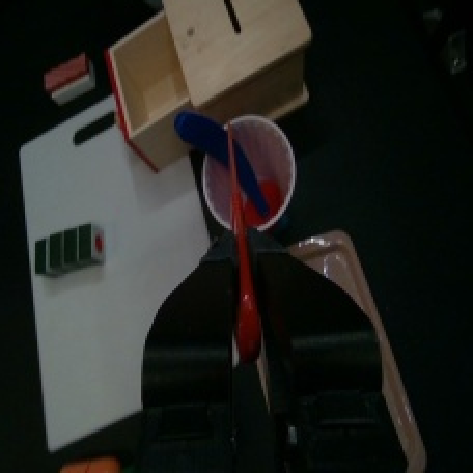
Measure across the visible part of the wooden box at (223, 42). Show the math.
Actual size ≈ 24.1 cm
Edge pixels: (114, 89), (299, 10)
Size in the image = √((299 - 114)² + (89 - 10)²) = 201 px
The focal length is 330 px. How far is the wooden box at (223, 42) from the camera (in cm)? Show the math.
Distance = focal length · actual size / size in the image = 330 · 24.1 / 201 = 39.6 cm
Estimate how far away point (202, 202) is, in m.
0.456
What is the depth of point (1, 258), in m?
0.506
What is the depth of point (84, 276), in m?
0.473
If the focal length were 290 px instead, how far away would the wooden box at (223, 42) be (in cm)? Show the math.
Distance = focal length · actual size / size in the image = 290 · 24.1 / 201 = 34.8 cm
